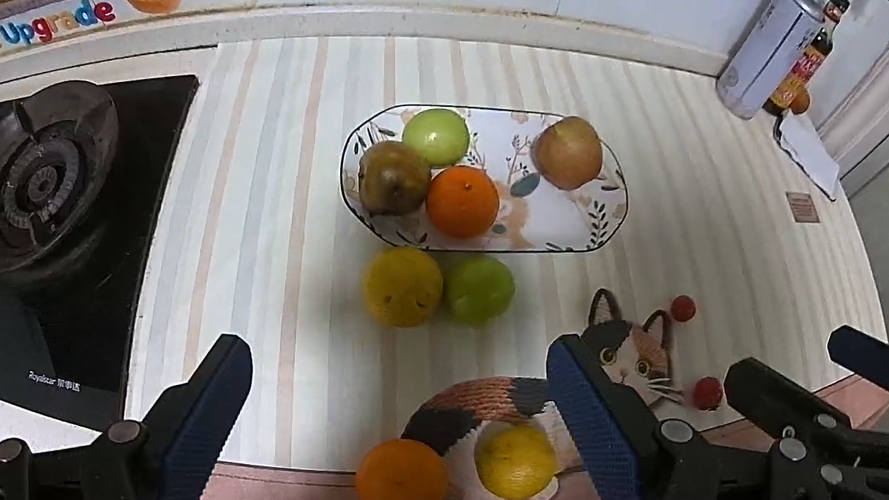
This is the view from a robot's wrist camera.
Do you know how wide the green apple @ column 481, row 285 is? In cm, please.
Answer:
About 5.7 centimetres across.
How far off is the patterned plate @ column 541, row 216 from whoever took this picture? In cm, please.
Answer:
Looks like 41.1 centimetres.
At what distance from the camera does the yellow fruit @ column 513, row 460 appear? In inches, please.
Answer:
I'd say 10.7 inches.
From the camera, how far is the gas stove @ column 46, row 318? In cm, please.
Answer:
Its depth is about 33.6 centimetres.
